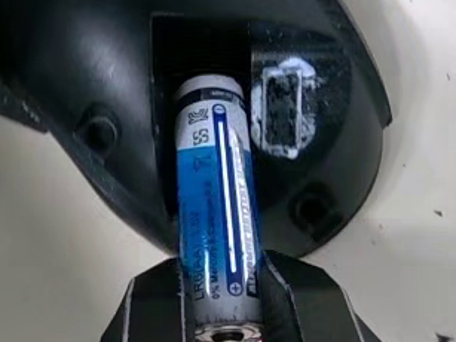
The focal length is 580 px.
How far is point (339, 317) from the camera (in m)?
0.073
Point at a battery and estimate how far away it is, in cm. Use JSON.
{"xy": [220, 250], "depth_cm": 9.3}
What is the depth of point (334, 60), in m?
0.111
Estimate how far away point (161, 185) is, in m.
0.111
